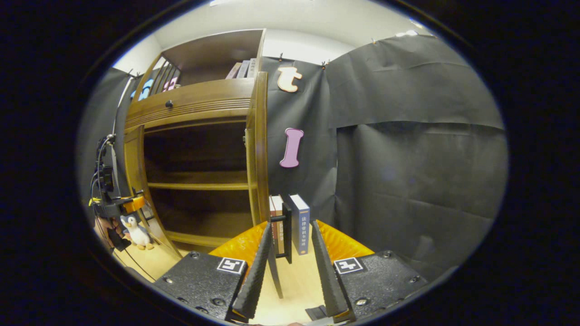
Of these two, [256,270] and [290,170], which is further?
[290,170]

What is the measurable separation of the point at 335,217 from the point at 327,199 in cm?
19.9

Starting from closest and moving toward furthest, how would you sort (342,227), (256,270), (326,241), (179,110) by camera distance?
(256,270), (326,241), (179,110), (342,227)

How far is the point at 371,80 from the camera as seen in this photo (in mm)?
622

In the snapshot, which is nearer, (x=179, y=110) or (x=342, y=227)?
(x=179, y=110)

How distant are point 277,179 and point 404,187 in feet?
2.883

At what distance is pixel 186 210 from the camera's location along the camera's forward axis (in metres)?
0.750

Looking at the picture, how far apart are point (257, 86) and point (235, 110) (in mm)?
281

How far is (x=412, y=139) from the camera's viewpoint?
18.97 inches

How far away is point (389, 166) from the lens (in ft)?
2.042

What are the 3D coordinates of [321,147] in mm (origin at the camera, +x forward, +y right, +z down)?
(1164, 247, -171)

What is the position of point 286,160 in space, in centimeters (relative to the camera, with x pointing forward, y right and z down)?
(111.1, -3.6, -5.0)

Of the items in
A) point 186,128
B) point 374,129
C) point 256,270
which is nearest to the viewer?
point 256,270

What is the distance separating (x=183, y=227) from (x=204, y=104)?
71.5cm

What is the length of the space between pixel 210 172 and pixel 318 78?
4.059 feet

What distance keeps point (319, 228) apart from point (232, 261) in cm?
8.5

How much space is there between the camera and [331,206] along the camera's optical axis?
4.104 ft

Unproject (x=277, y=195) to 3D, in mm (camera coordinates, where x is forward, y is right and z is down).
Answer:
(1157, -112, 269)

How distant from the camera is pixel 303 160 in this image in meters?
1.151

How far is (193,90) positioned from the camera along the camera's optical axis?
0.324 meters

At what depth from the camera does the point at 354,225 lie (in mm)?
892

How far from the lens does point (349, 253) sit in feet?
0.253

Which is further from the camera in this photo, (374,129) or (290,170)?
(290,170)
